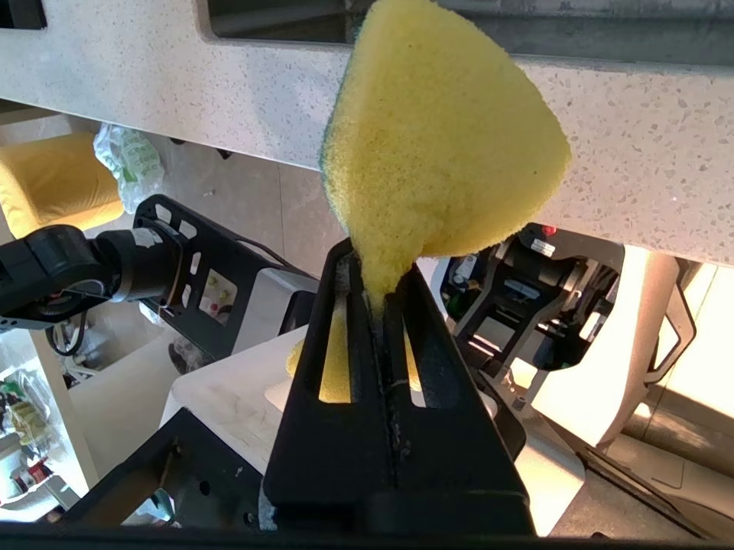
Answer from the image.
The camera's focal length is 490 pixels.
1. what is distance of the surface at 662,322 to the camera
around 96.1 centimeters
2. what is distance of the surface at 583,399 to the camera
around 107.1 centimeters
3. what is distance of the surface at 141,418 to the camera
around 171.3 centimeters
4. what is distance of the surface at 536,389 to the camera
around 113.5 centimeters
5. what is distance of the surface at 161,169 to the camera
around 197.4 centimeters
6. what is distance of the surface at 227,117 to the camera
around 46.6 centimeters
